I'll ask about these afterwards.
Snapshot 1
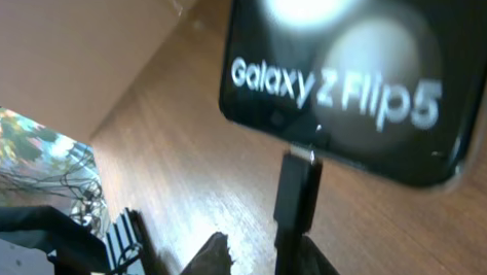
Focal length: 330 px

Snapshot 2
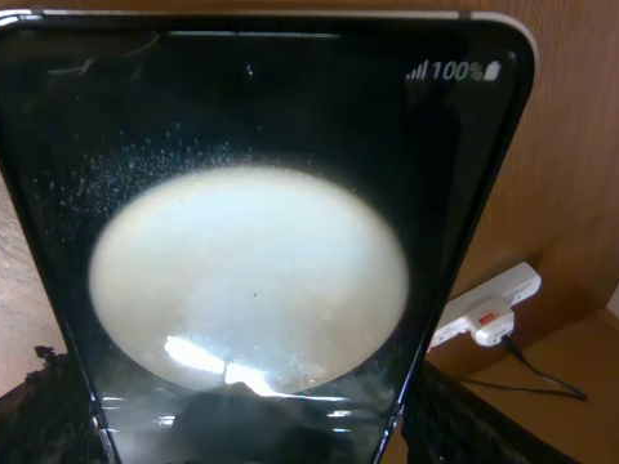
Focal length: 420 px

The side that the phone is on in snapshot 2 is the left.
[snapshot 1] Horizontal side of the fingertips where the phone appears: right
